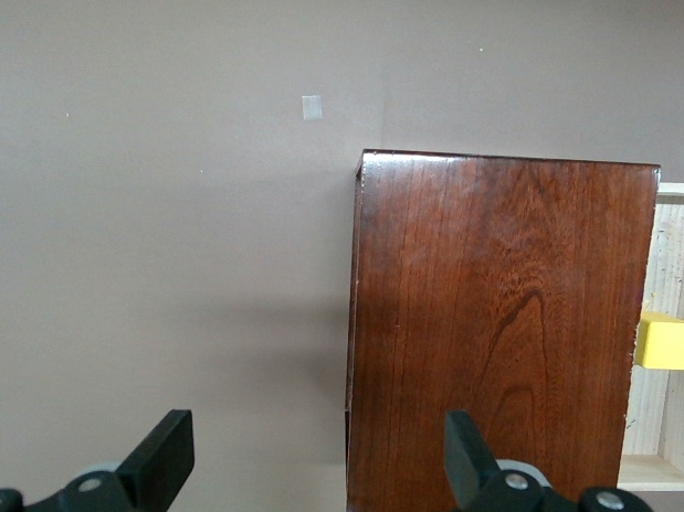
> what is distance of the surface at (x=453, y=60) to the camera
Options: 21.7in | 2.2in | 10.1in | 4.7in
21.7in
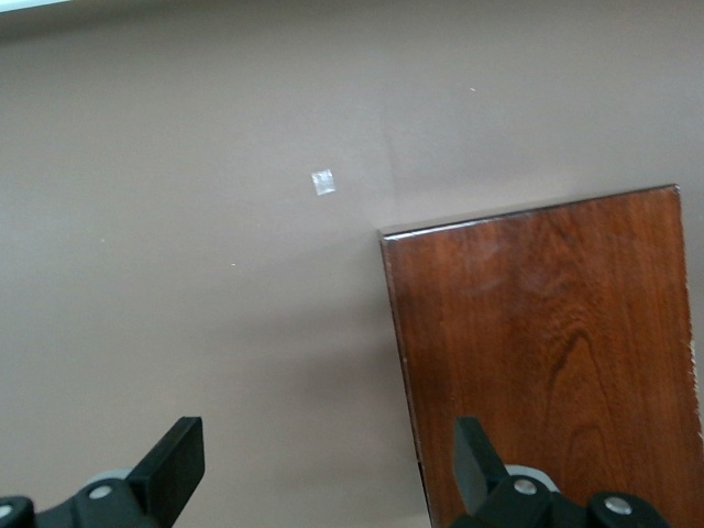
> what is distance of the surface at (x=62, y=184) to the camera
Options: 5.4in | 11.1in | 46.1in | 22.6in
22.6in
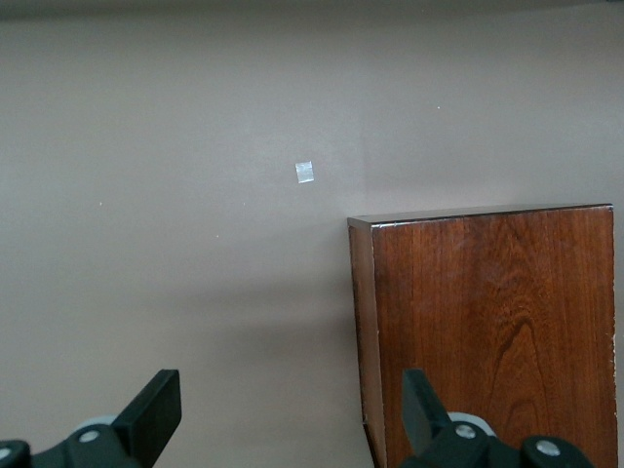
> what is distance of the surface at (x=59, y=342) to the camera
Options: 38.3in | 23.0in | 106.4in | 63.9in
23.0in
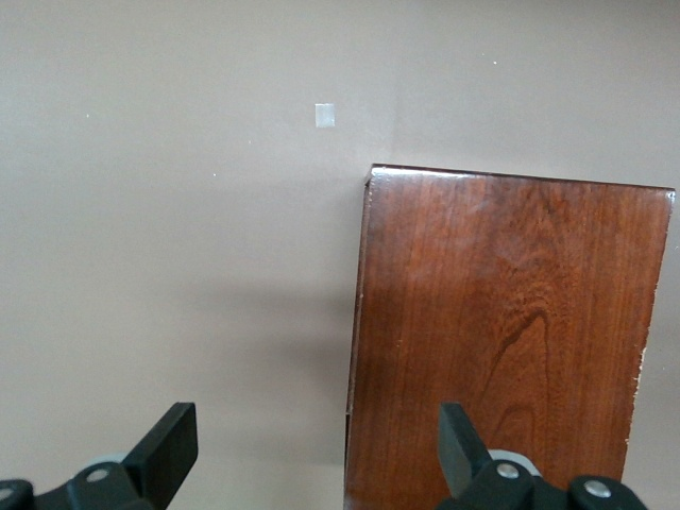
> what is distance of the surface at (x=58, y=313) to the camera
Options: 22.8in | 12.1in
22.8in
